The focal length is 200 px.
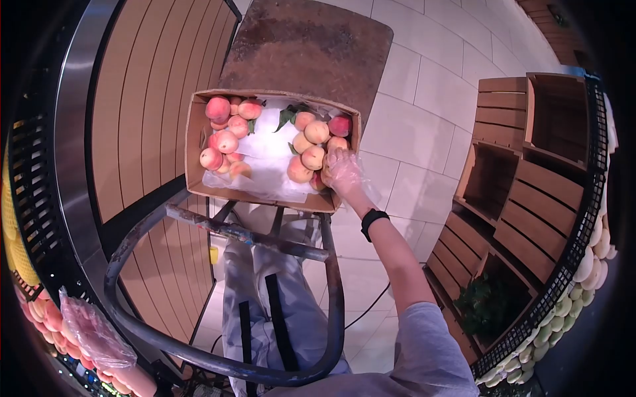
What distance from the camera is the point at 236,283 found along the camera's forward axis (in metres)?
0.58

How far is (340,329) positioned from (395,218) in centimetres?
89.4

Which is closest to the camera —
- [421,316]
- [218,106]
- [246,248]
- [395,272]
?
[421,316]

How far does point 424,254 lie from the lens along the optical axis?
1231 mm

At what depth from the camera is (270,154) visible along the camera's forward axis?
622 mm

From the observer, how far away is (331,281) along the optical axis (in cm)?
40.7

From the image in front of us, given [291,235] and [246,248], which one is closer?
[291,235]

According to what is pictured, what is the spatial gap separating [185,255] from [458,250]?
4.627 ft

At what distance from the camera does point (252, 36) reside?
0.55m

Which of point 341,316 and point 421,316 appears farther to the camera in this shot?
point 341,316

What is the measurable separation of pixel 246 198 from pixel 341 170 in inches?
11.05

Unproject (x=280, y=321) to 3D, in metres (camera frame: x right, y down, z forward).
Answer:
(-0.074, 0.283, 0.407)

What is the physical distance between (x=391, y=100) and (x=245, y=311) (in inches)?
41.13

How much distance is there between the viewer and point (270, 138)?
60.7cm

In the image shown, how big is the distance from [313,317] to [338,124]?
0.51 meters

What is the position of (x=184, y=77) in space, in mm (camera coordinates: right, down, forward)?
(-411, -390, 466)

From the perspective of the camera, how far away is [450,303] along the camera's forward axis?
0.89m

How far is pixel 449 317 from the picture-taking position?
867 millimetres

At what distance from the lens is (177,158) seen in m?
0.57

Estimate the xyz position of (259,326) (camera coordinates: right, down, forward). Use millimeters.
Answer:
(-133, 320, 428)

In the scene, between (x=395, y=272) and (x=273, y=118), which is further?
(x=273, y=118)

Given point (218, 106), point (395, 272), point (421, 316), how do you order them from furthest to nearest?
point (218, 106) > point (395, 272) > point (421, 316)

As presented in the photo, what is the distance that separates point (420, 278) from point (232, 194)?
1.741 ft
